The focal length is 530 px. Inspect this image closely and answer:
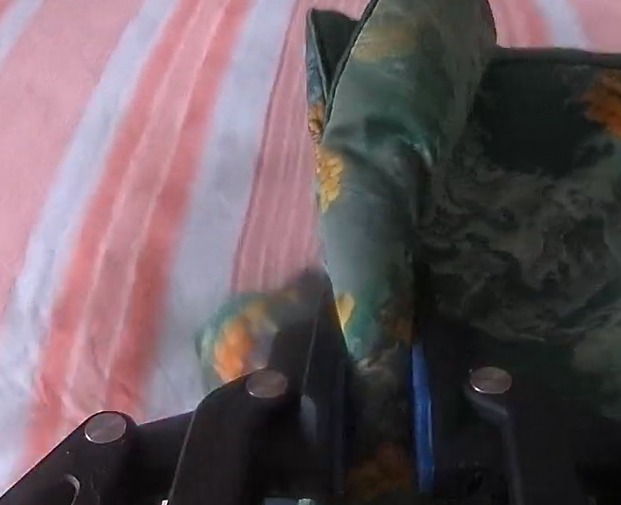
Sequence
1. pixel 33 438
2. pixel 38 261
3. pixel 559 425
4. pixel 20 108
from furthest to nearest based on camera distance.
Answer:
1. pixel 20 108
2. pixel 38 261
3. pixel 33 438
4. pixel 559 425

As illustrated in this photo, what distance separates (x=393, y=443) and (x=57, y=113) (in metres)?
0.273

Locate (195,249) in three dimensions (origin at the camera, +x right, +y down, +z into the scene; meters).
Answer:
(-0.052, 0.000, 0.236)

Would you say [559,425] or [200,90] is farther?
[200,90]

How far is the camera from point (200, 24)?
0.308 meters

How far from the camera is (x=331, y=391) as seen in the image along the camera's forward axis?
80 mm

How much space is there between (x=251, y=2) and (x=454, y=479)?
0.323 m

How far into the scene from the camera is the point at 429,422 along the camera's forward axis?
0.235 feet

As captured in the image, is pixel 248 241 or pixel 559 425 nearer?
pixel 559 425

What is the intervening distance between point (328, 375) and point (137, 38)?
0.953 ft

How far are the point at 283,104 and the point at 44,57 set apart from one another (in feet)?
0.554

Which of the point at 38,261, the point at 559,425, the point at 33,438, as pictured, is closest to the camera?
the point at 559,425

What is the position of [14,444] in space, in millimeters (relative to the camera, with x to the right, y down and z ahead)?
(-128, 88, 192)

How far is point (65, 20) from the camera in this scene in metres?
0.314

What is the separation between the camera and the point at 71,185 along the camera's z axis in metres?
0.254

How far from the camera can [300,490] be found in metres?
0.069

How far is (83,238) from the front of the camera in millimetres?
240

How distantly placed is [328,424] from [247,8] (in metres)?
0.302

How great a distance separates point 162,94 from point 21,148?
90 mm

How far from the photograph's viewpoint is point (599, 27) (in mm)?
298

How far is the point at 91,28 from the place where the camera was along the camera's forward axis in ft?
1.014

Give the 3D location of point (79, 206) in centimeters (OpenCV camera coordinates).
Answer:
(-11.7, -1.9, 24.9)

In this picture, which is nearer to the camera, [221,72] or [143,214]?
[143,214]
